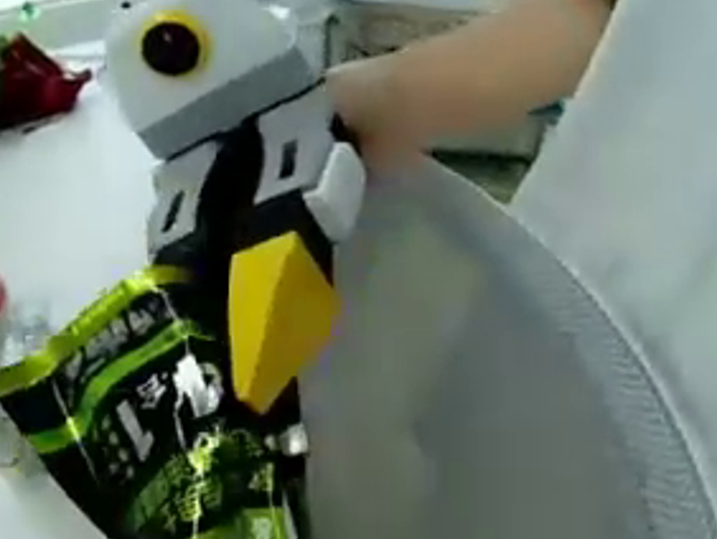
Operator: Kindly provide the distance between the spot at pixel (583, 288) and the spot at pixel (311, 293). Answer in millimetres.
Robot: around 154 millimetres
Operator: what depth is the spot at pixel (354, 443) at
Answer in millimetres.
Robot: around 371 millimetres
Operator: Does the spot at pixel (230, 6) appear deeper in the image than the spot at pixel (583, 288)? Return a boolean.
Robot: false
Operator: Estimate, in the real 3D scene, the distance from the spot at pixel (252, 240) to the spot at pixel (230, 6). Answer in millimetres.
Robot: around 96 millimetres
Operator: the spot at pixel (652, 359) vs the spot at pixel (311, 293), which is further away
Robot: the spot at pixel (652, 359)
